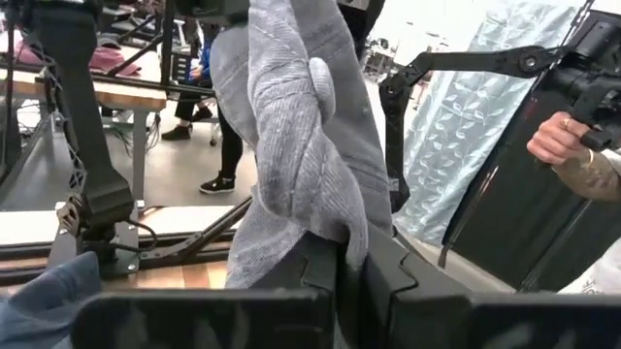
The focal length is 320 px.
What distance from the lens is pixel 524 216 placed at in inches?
84.32

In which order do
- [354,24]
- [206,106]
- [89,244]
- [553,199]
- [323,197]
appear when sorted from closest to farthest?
[323,197]
[354,24]
[89,244]
[553,199]
[206,106]

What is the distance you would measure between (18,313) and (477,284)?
251.8 cm

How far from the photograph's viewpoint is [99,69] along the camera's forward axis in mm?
1610

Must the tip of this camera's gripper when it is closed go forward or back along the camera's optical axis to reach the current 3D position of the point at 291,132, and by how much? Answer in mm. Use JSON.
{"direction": "back", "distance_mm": 26}

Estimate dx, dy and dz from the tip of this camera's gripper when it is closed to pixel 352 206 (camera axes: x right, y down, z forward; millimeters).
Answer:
(0, -12, -30)

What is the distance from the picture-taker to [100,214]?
0.469 metres

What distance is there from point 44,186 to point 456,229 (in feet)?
9.186

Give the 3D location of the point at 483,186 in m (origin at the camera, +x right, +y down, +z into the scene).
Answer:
(1.244, 0.065, 2.272)

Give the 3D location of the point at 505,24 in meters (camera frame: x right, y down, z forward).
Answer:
(1.201, -0.956, 1.940)

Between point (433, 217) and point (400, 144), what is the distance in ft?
6.522

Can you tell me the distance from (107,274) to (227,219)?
8.54 inches

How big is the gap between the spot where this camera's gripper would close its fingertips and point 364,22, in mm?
179

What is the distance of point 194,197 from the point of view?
2.280 meters

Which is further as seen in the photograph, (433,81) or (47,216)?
(433,81)

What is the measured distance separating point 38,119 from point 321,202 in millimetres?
2835

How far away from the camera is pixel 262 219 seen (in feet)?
0.305

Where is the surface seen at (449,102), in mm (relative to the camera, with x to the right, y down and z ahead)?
(1004, -553, 2290)

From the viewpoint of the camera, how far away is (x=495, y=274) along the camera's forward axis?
2347mm

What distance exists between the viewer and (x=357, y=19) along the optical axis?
227 millimetres

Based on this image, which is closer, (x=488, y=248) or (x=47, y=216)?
(x=47, y=216)

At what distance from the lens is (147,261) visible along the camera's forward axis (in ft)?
1.851

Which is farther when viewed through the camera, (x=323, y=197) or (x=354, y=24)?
(x=354, y=24)

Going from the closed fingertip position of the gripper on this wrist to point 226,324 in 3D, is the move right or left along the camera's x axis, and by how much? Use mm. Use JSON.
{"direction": "left", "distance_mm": 20}

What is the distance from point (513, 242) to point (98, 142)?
253.1 centimetres

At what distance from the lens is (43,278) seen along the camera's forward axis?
0.407m

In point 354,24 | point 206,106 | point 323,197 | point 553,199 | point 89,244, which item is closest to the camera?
point 323,197
